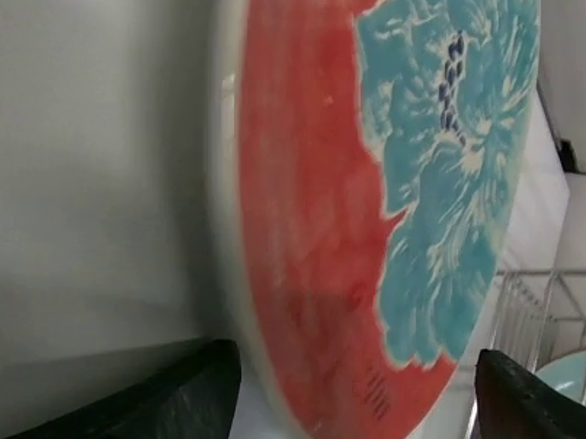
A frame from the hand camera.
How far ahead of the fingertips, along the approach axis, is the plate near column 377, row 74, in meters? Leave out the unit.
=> 0.07
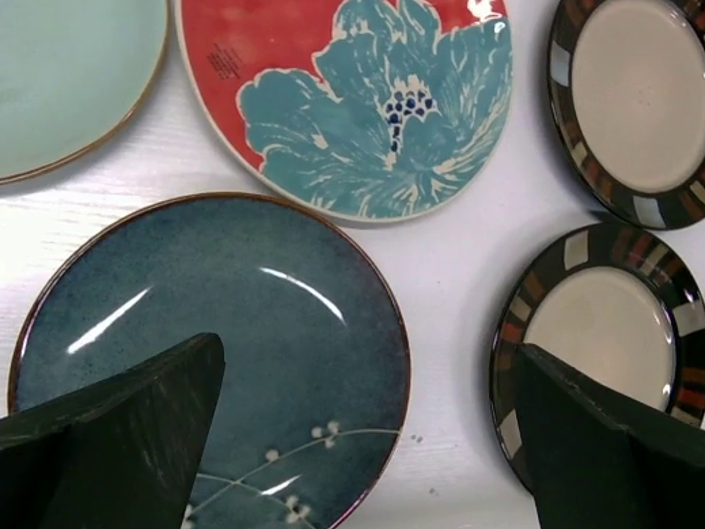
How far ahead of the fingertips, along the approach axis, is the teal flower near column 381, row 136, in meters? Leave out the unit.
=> 0.21
